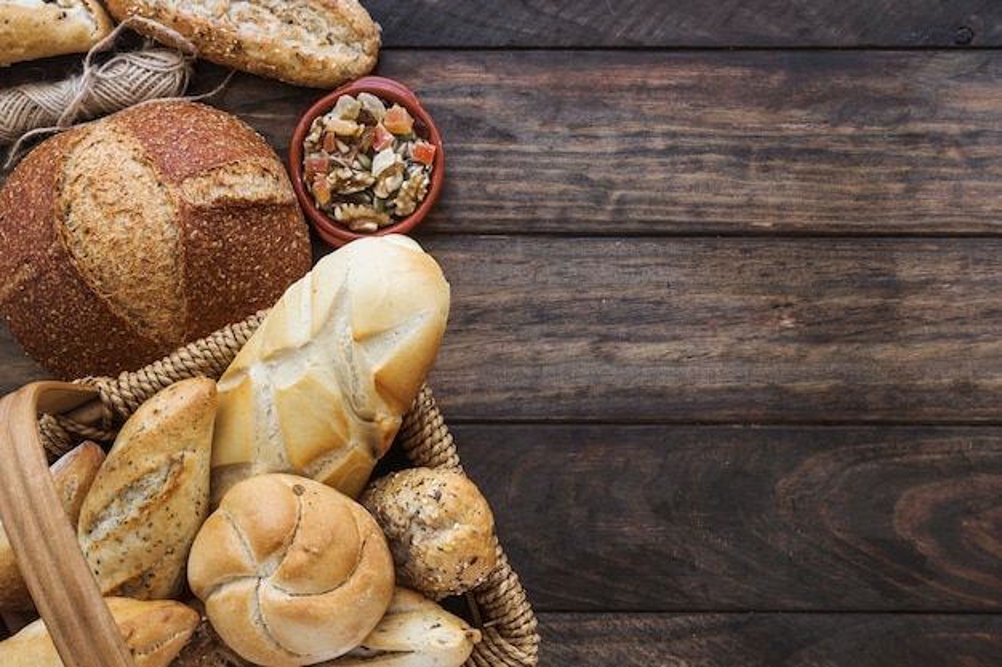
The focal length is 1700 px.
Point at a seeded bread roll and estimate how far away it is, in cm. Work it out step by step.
Location: (434, 528)
Edges: (391, 474), (479, 584)
Size in the image = sqrt((479 - 391)^2 + (584 - 474)^2) = 141 px
True size: about 8.3 cm
Distance = focal length * true size / size in the image = 1700 * 8.3 / 141 = 100.1 cm
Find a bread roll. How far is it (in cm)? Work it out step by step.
Location: (332, 367)
Edges: (216, 498), (424, 255)
Size in the image = sqrt((424 - 216)^2 + (498 - 255)^2) = 320 px
True size: about 19.1 cm
Distance = focal length * true size / size in the image = 1700 * 19.1 / 320 = 101.5 cm
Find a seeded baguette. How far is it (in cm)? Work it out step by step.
Location: (151, 495)
Edges: (119, 594), (189, 379)
Size in the image = sqrt((189 - 119)^2 + (594 - 379)^2) = 226 px
True size: about 13.2 cm
Distance = focal length * true size / size in the image = 1700 * 13.2 / 226 = 99.3 cm
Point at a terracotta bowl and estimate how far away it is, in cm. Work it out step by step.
Location: (328, 104)
Edges: (322, 239), (402, 85)
Size in the image = sqrt((402 - 322)^2 + (239 - 85)^2) = 174 px
True size: about 12.3 cm
Distance = focal length * true size / size in the image = 1700 * 12.3 / 174 = 120.2 cm
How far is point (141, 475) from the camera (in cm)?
98.5
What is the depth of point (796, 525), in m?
1.24
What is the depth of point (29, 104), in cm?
119.0
